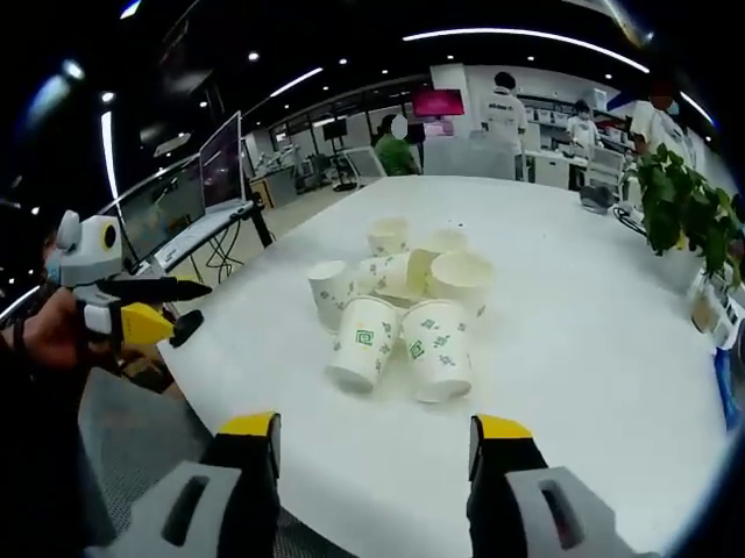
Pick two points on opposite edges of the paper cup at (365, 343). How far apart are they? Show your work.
Actual size ≈ 5.6 cm
Edges: (337, 335), (390, 351)
Size in pixels = sqrt((390 - 337)^2 + (351 - 335)^2) = 55 px
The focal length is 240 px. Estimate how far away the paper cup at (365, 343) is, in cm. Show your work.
Depth = focal length * actual size / size in pixels = 240 * 5.6 / 55 = 24.4 cm
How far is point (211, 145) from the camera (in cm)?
49.9
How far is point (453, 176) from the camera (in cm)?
100.5
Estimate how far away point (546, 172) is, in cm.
185.3
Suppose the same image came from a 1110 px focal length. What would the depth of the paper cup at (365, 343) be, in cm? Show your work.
Depth = focal length * actual size / size in pixels = 1110 * 5.6 / 55 = 113.0 cm
